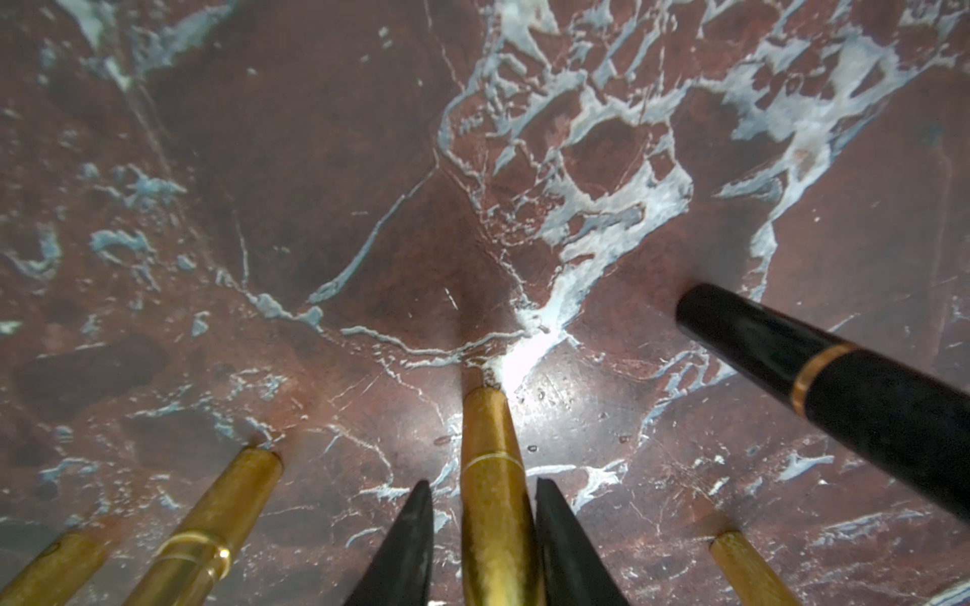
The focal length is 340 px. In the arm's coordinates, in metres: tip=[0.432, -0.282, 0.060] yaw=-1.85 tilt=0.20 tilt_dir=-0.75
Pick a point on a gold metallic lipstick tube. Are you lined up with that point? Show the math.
Gold metallic lipstick tube: at (494, 525)
Going straight down, the gripper lands at: (484, 493)
Gap right in the image: about 0.001 m
Gap up in the image: about 0.008 m (measured in the arm's xy plane; from this camera angle, the point appears below the landing spot)
Image right, in the arm's axes = (cos(yaw), sin(yaw)) = (cos(-1.85), sin(-1.85)) = (-0.276, -0.961)
Image up, in the arm's axes = (-sin(yaw), cos(yaw)) = (0.961, -0.276)
Move = gap right * image right + gap up * image up = 0.001 * (-0.276, -0.961) + 0.008 * (0.961, -0.276) = (0.007, -0.003) m
New position = tip + move = (0.432, -0.282) + (0.007, -0.003) = (0.439, -0.285) m
Length of the move = sqrt(0.007^2 + (-0.003)^2) = 0.008 m
Lined up (within 0.02 m)? 0.008 < 0.02, so yes
